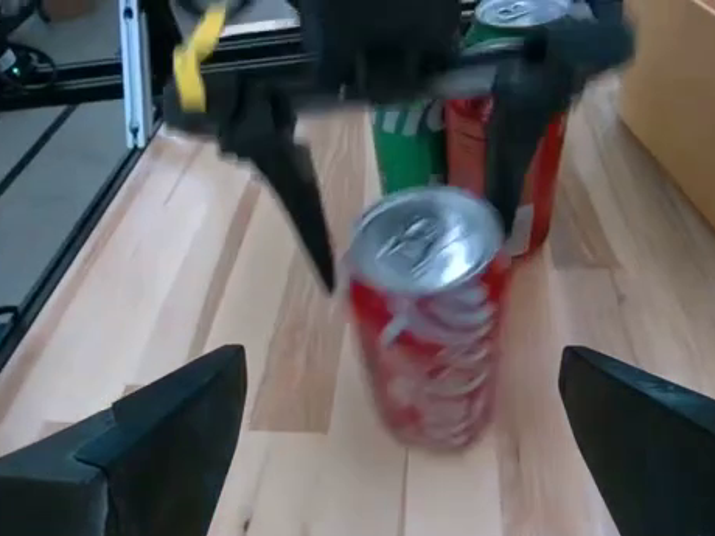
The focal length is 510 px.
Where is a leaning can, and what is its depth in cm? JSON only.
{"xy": [428, 311], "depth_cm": 17.8}
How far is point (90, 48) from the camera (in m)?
3.180
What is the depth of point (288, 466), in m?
0.263
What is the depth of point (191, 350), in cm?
32.4
